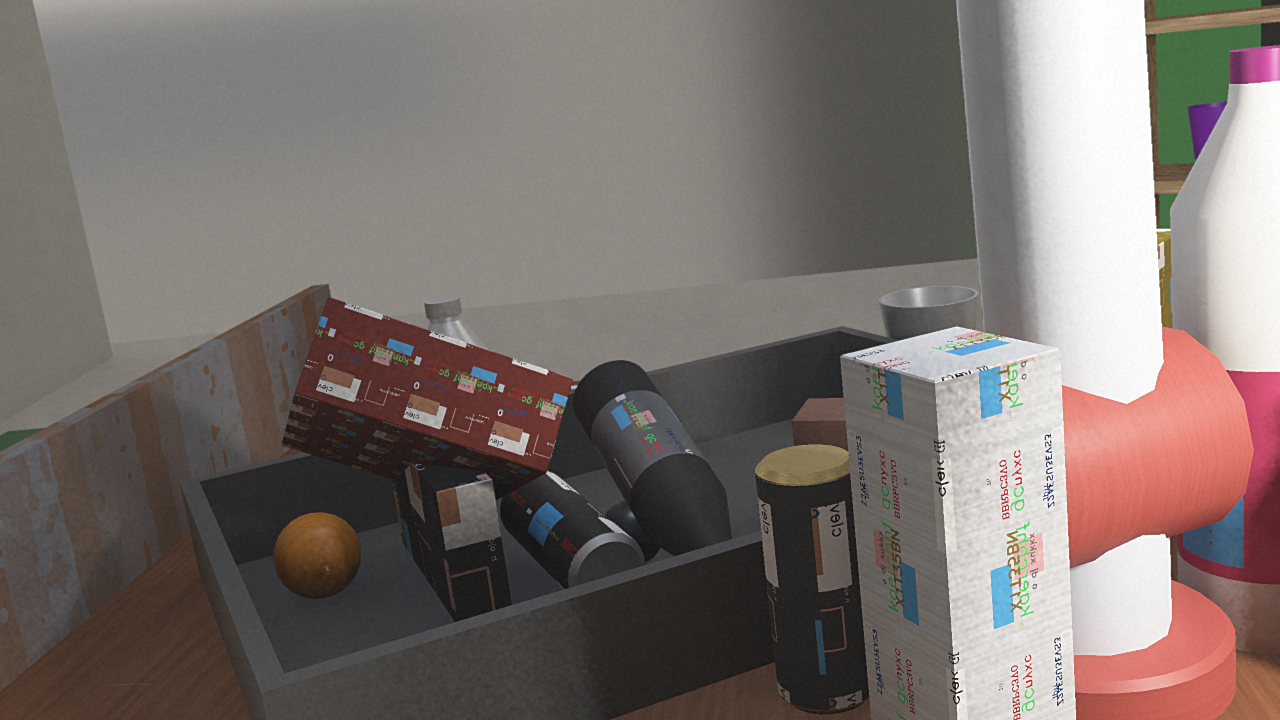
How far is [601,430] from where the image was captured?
0.87 m

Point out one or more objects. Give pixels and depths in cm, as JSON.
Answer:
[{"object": "bottle", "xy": [652, 459], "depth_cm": 82.3}, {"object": "can", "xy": [813, 578], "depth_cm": 64.0}]

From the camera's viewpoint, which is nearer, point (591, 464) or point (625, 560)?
point (625, 560)

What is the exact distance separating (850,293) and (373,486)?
13.073ft

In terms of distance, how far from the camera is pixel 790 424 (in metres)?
1.15

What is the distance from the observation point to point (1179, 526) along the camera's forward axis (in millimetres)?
616

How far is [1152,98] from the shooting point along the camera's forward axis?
6.639 feet

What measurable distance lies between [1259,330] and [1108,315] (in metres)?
0.10

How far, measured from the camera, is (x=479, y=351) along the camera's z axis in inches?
30.38

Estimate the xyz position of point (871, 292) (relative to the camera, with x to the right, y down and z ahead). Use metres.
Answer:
(0.882, -0.257, 4.815)

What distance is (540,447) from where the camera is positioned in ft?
2.53

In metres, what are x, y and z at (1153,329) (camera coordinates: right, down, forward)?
(0.242, -0.014, 0.595)

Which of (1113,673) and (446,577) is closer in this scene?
(1113,673)

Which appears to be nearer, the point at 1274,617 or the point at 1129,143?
the point at 1129,143

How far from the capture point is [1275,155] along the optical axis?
0.62 meters

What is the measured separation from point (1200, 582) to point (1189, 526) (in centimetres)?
8.2

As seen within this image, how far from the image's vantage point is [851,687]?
656 mm

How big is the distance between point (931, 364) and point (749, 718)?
9.62 inches
